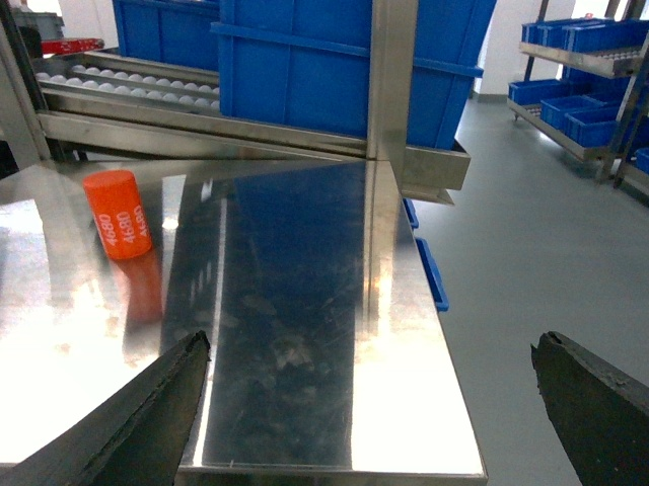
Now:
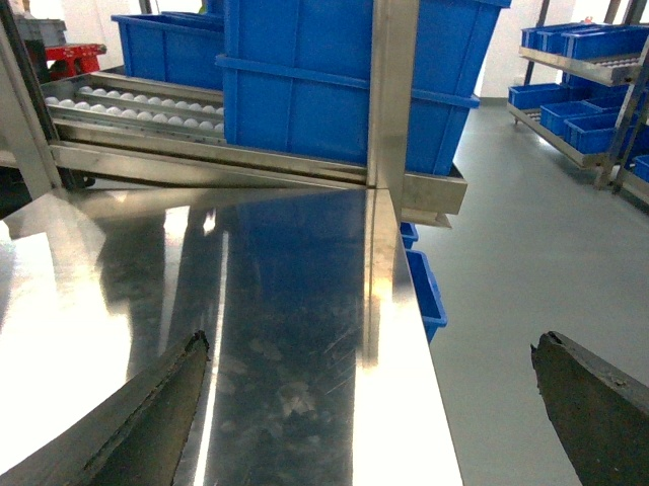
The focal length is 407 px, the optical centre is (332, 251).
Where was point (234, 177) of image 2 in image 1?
[230, 149]
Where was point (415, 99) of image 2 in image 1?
[417, 68]
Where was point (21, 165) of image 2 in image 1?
[9, 137]
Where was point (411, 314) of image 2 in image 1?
[414, 271]
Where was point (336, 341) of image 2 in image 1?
[334, 297]
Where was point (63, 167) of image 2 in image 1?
[52, 138]
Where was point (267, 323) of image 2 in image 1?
[261, 280]
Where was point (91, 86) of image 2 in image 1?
[85, 65]
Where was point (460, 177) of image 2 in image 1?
[463, 152]
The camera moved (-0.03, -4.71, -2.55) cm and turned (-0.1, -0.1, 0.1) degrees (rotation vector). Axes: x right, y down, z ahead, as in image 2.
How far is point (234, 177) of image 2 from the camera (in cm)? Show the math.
Same point in image 1: (230, 149)
Lens distortion: small
Corrected for the turn = (230, 149) rotated by (0.1, 0.1, -0.1) degrees = (231, 148)
Parallax in y = 148 - 177 = -29 px
Pixels from centre = 148 - 251 = -103 px
Depth = (focal length * move down - pixels from centre * move ahead) / parallax = (407 * (-4.71) - (-103) * (-2.55)) / (-29) = (-1916.97 - 262.65) / (-29) = -2179.62 / (-29) = 75.2 cm
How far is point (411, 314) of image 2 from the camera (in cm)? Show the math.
Same point in image 1: (414, 271)
Lens distortion: small
Corrected for the turn = (414, 271) rotated by (0.1, 0.1, -0.1) degrees = (415, 270)
Parallax in y = 270 - 314 = -44 px
Pixels from centre = 270 - 251 = 19 px
Depth = (focal length * move down - pixels from centre * move ahead) / parallax = (407 * (-4.71) - 19 * (-2.55)) / (-44) = (-1916.97 - (-48.45)) / (-44) = -1868.52 / (-44) = 42.5 cm
